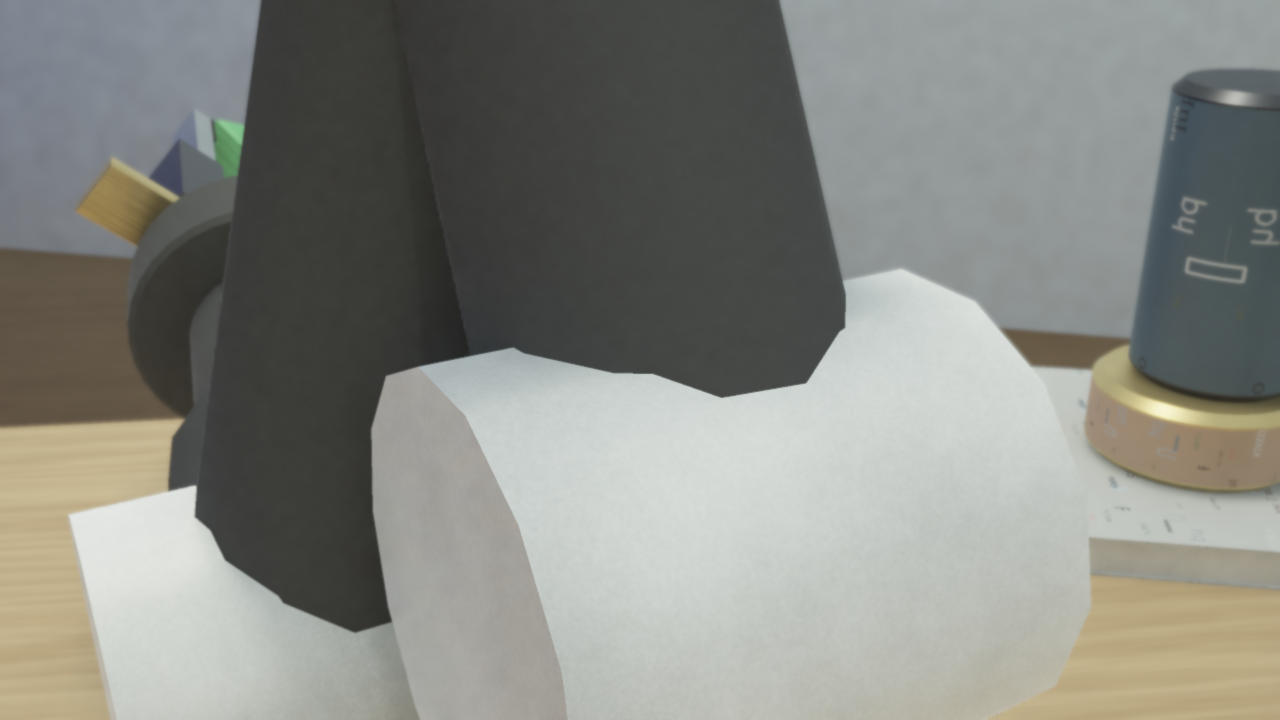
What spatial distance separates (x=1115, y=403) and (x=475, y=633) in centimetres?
39.4

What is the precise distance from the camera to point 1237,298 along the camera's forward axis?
0.472 metres

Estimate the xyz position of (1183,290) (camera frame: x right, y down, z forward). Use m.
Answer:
(0.213, -0.027, 0.483)

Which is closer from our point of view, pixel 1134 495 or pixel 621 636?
pixel 621 636

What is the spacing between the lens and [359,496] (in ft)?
0.749

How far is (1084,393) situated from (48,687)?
0.453 m

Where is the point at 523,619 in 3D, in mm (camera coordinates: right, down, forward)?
(-15, 33, 159)

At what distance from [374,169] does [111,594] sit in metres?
0.095

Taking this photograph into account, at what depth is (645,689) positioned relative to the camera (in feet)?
0.513

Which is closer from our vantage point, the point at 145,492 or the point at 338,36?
the point at 338,36

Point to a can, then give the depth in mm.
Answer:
(1180, 433), 487 mm

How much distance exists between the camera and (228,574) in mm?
236

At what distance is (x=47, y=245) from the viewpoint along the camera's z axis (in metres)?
3.043

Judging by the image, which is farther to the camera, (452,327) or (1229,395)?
(1229,395)

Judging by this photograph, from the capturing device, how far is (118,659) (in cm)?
22.1

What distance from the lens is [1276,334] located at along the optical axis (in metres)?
0.477

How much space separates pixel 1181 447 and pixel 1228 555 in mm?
48

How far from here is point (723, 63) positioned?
0.596 feet
